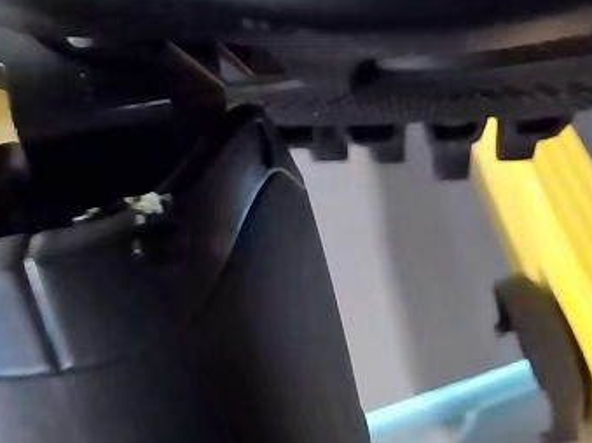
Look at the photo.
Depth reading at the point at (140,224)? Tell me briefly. Its depth is about 5.9 centimeters.
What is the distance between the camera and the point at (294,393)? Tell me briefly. It's 7.4 centimeters away.
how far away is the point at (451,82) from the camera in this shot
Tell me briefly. I'd say 6.9 centimeters.
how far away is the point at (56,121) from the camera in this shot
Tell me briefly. The depth is 6.9 centimeters.
